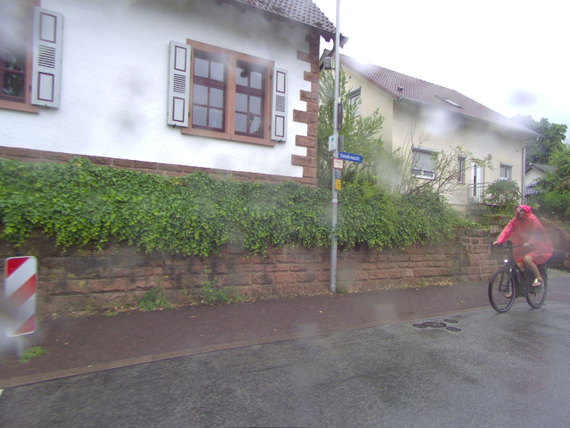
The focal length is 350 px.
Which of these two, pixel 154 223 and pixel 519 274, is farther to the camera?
pixel 519 274

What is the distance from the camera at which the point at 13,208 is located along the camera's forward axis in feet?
15.7

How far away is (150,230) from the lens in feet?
18.0

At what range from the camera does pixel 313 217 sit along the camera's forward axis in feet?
22.8

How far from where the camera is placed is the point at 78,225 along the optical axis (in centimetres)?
504

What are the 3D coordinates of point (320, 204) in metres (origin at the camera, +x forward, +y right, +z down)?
(7.12, 0.70, -0.17)

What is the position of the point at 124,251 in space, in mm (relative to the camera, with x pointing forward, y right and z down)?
(5344, -2487, 567)

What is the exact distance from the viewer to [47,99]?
661cm

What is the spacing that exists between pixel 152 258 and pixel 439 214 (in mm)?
6942

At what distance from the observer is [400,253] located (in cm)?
831

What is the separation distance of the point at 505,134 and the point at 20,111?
840 inches

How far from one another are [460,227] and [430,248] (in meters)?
1.35

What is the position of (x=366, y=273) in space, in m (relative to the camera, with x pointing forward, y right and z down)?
(7.70, 1.77, 1.24)

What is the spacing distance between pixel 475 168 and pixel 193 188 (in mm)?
16806

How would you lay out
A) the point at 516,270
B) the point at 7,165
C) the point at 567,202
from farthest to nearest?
the point at 567,202 > the point at 516,270 > the point at 7,165

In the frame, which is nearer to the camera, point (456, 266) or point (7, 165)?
point (7, 165)

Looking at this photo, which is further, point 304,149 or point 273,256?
point 304,149

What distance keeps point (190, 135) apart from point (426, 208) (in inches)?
233

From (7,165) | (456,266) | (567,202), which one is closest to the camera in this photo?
(7,165)

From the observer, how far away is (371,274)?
770 cm

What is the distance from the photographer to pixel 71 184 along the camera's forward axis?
5015 mm

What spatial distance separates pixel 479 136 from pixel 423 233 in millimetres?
12342

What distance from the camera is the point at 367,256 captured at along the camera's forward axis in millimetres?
7753
